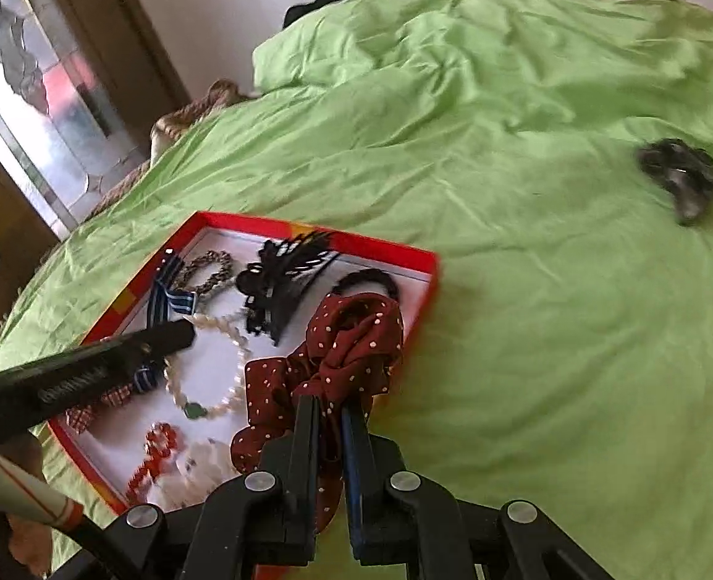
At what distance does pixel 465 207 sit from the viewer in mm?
328

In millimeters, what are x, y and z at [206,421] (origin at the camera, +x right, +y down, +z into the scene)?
(-102, 90, 235)

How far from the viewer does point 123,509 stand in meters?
0.18

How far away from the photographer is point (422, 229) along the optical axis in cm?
32.5

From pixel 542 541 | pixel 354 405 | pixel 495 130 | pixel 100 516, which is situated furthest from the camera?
pixel 495 130

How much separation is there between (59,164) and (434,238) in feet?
3.25

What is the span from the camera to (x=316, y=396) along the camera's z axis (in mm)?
113

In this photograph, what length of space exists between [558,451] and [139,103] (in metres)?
1.21

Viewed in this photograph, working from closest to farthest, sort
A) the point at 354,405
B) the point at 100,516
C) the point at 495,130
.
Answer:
the point at 354,405 → the point at 100,516 → the point at 495,130

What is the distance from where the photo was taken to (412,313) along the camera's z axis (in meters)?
0.26

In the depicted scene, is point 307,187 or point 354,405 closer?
point 354,405

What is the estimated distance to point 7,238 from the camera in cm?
64.3

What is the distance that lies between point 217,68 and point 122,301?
993mm

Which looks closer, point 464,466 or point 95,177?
point 464,466

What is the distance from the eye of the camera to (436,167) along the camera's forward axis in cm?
38.5

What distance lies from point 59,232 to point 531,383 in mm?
1088

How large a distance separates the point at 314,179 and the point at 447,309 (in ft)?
0.76

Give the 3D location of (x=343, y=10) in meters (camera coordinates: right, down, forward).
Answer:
(-0.009, -0.421, 0.457)

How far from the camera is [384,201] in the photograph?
36.3 cm

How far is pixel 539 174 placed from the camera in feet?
1.08

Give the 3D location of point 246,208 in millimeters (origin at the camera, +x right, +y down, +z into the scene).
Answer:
(-122, -93, 406)

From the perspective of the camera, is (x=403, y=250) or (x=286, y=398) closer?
(x=286, y=398)

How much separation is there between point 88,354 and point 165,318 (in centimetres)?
20.8
